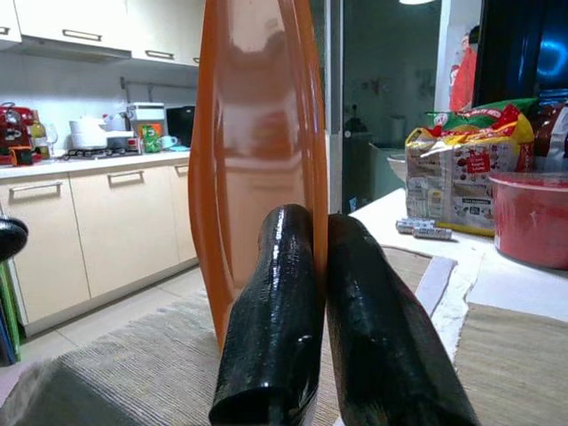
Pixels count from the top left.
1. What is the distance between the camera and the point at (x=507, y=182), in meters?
Close to 0.363 m.
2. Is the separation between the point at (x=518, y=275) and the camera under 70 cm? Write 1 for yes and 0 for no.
1
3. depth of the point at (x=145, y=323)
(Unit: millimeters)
270 mm from the camera.
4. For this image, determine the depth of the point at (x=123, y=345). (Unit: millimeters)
The camera is 244 mm from the point at (x=123, y=345).
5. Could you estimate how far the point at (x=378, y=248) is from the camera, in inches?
3.0 in from the camera.
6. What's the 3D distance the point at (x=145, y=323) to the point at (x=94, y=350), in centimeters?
Best guess: 3.9 cm.
